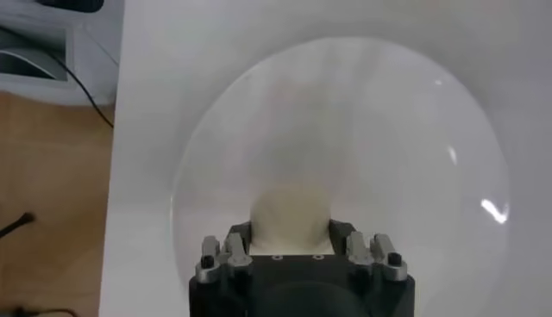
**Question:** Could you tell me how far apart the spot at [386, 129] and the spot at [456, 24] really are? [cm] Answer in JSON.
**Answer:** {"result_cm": 12.6}

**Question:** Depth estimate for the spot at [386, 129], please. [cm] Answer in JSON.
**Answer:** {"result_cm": 26.5}

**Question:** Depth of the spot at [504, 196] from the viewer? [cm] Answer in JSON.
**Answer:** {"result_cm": 27.7}

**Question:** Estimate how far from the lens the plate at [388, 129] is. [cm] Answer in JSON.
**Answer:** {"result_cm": 26.5}

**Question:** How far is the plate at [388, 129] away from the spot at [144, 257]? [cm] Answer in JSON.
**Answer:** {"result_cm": 25.0}

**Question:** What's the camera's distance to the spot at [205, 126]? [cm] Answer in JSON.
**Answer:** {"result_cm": 23.6}

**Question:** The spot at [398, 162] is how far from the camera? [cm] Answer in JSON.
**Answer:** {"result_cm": 27.1}

